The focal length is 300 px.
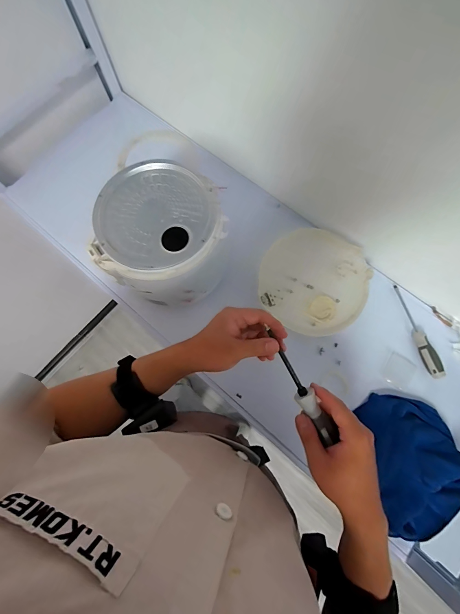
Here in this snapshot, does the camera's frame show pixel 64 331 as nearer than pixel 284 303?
No

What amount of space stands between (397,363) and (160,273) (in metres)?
0.477

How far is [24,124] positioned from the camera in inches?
26.95

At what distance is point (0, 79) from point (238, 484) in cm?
87.5

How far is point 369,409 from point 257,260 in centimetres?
35.0

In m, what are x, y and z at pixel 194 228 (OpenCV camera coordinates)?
(-0.054, -0.119, 0.448)

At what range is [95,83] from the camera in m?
0.731

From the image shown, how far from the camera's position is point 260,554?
0.253 metres

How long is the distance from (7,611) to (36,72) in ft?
2.974

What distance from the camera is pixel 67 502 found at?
0.212 meters

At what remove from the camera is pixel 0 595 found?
159mm

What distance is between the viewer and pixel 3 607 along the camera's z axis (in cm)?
15.5

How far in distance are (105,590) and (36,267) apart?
3.518ft

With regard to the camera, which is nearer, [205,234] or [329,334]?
[205,234]

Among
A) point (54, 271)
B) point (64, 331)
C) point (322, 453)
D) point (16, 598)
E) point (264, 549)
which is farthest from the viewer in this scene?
point (64, 331)

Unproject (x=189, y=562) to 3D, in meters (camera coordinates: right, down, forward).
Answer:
(-0.028, 0.179, 0.208)

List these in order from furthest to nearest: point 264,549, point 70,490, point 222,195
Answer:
point 222,195, point 264,549, point 70,490

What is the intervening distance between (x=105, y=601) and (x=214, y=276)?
1.561ft

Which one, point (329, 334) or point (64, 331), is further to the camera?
point (64, 331)

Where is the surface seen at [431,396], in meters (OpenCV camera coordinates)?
(0.380, 0.169, 0.561)

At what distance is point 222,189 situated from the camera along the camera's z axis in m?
0.669

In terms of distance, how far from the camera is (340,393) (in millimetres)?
561

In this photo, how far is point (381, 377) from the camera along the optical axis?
22.44 inches
